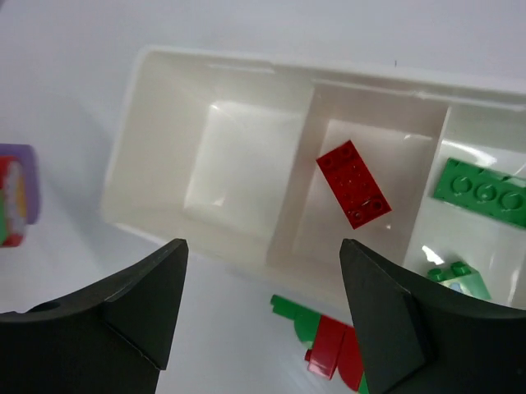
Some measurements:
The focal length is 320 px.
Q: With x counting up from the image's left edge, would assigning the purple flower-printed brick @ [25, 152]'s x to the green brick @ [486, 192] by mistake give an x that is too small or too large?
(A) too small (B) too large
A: A
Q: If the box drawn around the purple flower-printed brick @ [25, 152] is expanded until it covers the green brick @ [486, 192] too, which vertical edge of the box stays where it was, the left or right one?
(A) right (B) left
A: B
